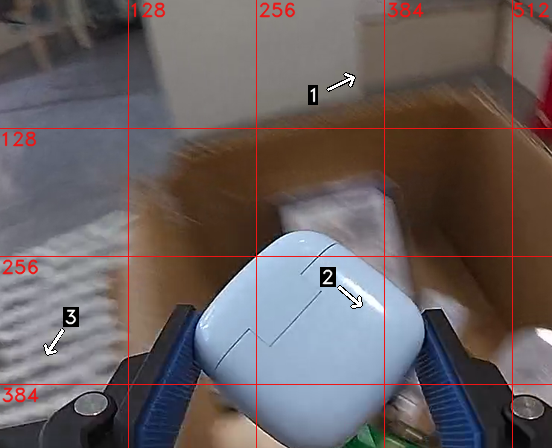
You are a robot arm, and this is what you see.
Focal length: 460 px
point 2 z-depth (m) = 0.104
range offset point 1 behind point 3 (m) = 1.082
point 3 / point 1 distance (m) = 1.291
